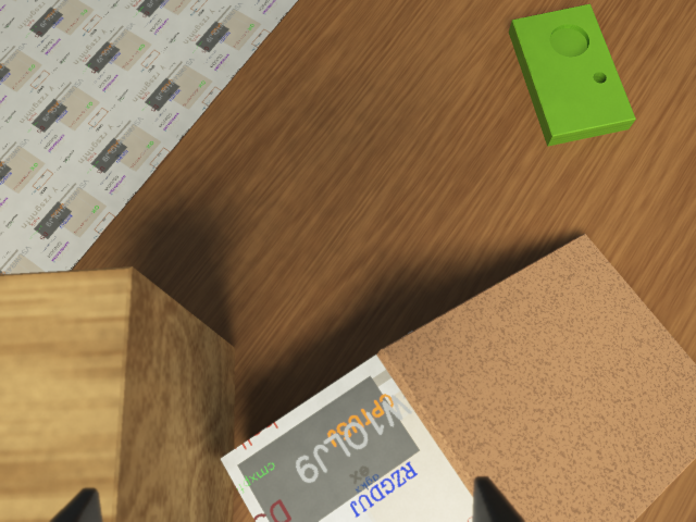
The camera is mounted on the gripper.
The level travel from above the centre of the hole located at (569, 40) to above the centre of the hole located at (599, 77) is 1.0 inches.
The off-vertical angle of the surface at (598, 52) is 90°.
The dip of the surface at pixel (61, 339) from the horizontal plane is 0°.
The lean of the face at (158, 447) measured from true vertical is 0°.
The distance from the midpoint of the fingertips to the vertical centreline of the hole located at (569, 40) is 9.8 inches.
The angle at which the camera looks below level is 72°.
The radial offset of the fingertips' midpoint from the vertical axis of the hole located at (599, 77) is 9.3 inches.
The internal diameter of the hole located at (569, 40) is 0.8 inches.
